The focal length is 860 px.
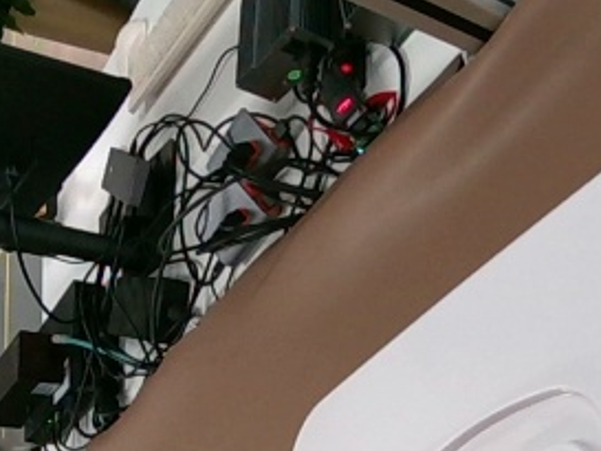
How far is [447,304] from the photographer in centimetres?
41.1

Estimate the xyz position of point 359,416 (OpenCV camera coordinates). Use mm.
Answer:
(32, 103, 448)

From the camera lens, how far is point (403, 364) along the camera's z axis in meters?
0.430

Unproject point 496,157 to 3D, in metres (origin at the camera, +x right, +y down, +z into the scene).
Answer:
(0.142, -0.048, 0.628)

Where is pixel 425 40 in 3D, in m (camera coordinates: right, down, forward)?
(0.110, -0.159, 0.769)

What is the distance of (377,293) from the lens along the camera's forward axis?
2.372ft

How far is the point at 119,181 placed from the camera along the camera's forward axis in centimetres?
125.2

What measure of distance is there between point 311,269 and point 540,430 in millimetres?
481

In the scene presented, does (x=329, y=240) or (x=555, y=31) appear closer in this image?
(x=555, y=31)

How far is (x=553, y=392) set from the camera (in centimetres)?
34.5

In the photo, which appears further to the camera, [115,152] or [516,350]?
[115,152]

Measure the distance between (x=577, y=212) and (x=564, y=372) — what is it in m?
0.067

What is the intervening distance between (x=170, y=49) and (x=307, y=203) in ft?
1.673

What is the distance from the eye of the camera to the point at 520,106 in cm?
61.7

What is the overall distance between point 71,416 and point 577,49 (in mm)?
1005

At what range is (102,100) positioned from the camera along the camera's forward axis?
103.3 cm

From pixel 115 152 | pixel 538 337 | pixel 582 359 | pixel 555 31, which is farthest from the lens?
pixel 115 152

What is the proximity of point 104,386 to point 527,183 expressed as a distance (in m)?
0.815

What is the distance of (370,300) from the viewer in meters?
0.727

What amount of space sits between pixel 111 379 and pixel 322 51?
2.013 ft

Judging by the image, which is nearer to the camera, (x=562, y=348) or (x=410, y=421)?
(x=562, y=348)

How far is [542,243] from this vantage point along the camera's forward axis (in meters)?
0.367

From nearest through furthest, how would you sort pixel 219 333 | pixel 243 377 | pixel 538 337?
pixel 538 337 → pixel 243 377 → pixel 219 333
